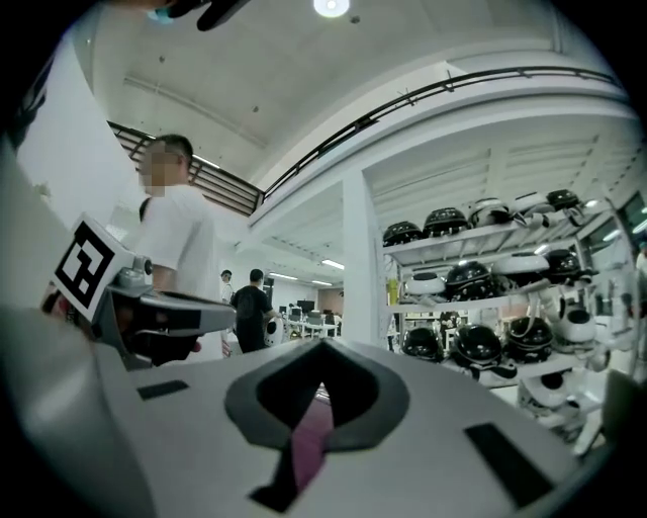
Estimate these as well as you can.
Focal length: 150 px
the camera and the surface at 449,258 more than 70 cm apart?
yes
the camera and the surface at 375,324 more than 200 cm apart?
no
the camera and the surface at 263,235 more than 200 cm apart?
yes
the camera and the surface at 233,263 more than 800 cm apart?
no
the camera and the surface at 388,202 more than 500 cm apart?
no
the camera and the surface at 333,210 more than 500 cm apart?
no
